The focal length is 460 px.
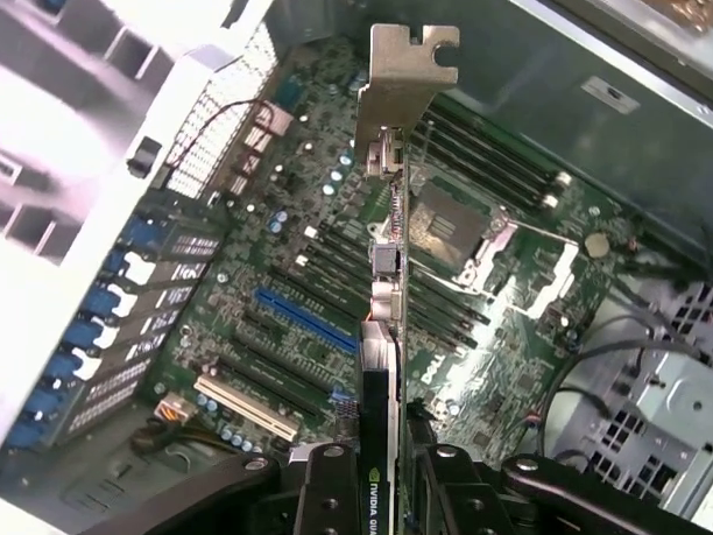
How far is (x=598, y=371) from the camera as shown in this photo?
379 mm

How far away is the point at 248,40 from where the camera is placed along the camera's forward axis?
22.4 cm

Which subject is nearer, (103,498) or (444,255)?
(103,498)

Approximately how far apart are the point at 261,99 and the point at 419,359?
22.7cm

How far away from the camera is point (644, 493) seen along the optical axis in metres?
0.31

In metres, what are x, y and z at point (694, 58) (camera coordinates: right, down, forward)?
(0.164, -0.101, 0.220)

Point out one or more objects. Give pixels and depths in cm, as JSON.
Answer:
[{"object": "gpu", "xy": [382, 364], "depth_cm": 13.9}, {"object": "motherboard", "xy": [280, 260], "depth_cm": 35.8}]

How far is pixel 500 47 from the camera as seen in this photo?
10.41 inches

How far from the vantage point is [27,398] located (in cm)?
21.0

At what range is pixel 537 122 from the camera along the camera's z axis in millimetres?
328

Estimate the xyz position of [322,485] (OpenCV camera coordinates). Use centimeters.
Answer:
(-0.7, 4.3, 9.0)

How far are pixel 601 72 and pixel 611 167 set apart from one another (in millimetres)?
106

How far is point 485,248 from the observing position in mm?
357

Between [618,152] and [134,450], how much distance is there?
37.8cm

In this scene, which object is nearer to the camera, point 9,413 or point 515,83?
point 9,413

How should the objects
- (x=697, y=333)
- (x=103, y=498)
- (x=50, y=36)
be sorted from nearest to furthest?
1. (x=103, y=498)
2. (x=697, y=333)
3. (x=50, y=36)

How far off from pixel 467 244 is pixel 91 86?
0.33 meters

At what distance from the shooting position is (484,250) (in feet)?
1.17
